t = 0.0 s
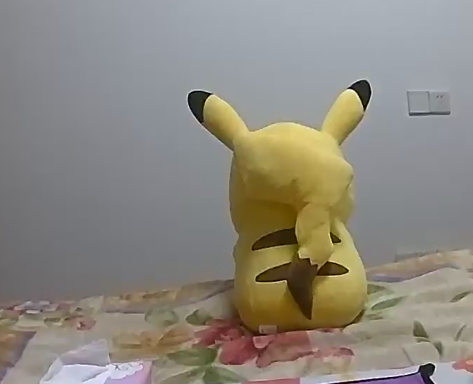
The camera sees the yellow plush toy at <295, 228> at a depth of 0.87 metres.
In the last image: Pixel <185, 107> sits 1.85 metres from the camera.
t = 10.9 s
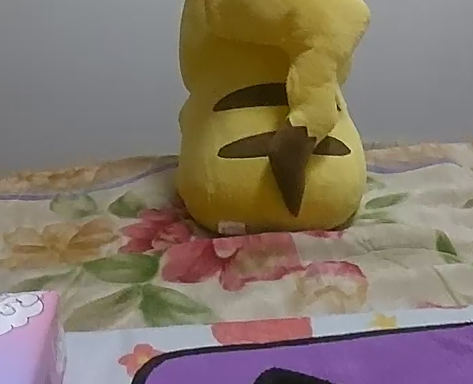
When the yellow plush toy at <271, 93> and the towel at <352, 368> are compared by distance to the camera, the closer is the towel.
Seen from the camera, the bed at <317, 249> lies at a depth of 0.56 metres.
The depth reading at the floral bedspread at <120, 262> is 0.53 metres.
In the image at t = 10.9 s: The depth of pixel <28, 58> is 1.45 metres.
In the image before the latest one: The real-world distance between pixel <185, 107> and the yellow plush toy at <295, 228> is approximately 1.08 metres.
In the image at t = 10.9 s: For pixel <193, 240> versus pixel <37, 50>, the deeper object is pixel <37, 50>.
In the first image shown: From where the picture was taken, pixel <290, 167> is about 0.83 metres away.
